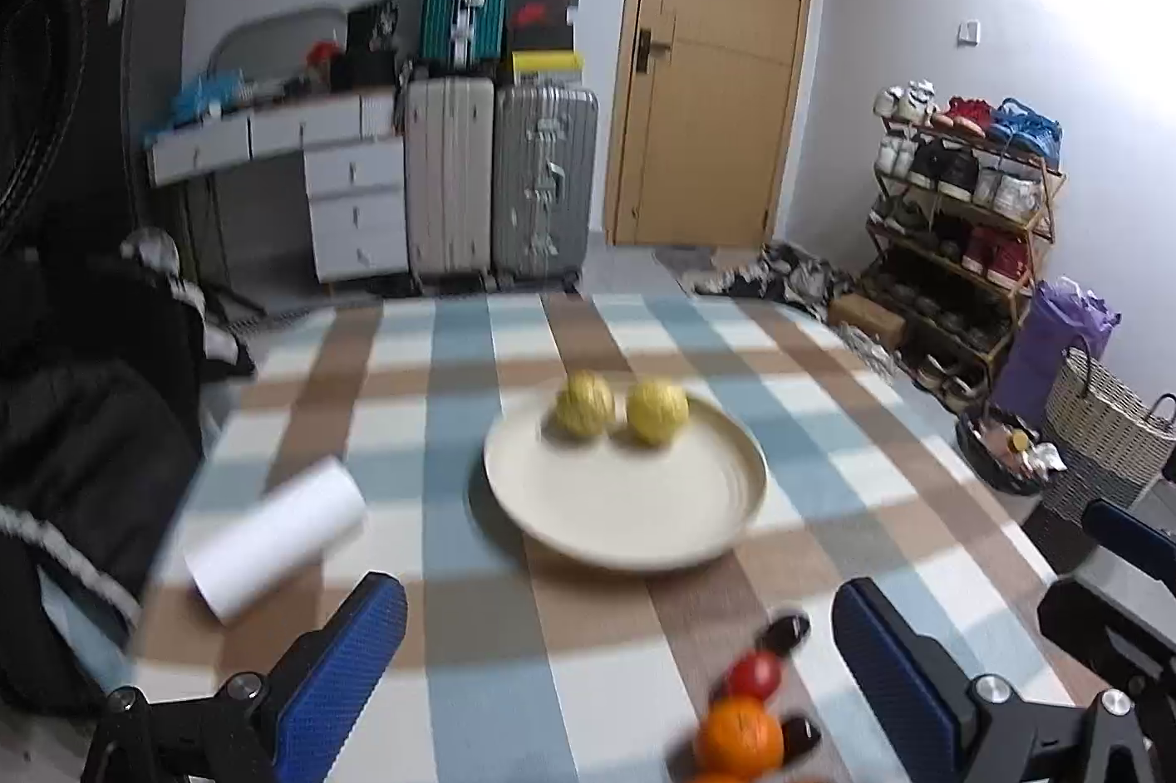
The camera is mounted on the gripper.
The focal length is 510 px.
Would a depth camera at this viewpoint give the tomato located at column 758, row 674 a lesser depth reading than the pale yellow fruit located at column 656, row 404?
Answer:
Yes.
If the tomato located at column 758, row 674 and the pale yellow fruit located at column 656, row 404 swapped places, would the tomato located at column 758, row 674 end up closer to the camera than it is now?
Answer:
No.
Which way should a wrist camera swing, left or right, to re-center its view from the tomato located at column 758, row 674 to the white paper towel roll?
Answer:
Left.
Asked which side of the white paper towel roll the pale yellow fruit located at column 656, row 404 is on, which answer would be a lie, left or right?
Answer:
Left.
